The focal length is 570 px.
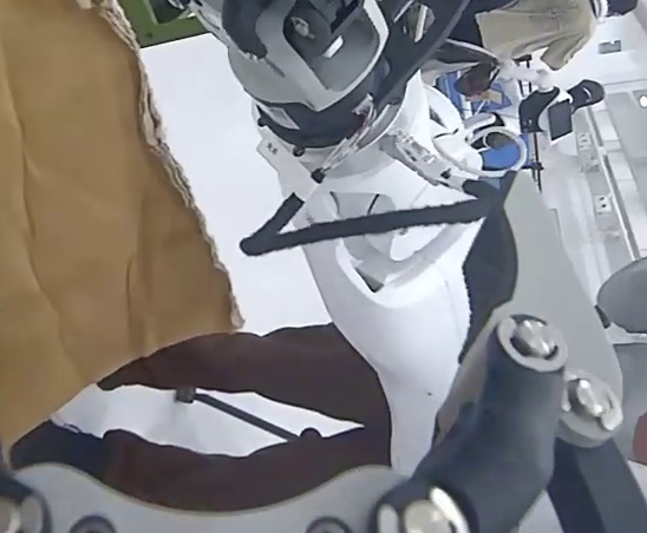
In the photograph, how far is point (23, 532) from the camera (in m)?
0.06

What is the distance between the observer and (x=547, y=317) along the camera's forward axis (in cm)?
9.7

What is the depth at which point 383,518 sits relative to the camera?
69 mm

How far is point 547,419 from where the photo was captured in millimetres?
83

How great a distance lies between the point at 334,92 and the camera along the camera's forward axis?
0.708 ft

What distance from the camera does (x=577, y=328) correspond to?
97 mm

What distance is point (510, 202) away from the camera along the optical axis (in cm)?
11.1
